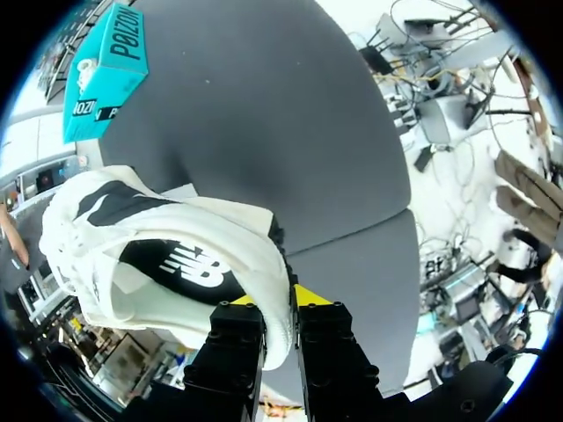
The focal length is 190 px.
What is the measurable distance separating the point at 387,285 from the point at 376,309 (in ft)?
0.27

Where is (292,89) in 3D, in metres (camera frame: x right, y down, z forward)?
(0.017, -0.208, 0.254)

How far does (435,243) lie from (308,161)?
136.8cm

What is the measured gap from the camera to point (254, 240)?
0.10 m

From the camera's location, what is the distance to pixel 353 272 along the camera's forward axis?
0.35m

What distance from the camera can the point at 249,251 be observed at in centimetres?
9.2

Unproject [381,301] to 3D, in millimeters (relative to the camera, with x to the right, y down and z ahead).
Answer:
(237, 206, 364)

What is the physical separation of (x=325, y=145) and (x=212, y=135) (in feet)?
0.65

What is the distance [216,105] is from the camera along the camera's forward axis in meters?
0.28

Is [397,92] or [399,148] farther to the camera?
[397,92]

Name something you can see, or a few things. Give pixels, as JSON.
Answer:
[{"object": "shoe", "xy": [159, 255]}]

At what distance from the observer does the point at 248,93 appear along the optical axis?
0.871 ft

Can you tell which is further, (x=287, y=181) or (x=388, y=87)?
(x=388, y=87)

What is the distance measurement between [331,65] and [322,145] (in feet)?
0.49

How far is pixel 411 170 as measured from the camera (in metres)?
0.92

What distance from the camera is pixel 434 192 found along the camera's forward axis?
924 millimetres

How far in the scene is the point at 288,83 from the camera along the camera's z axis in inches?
9.91

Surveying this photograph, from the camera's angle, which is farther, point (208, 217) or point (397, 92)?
point (397, 92)
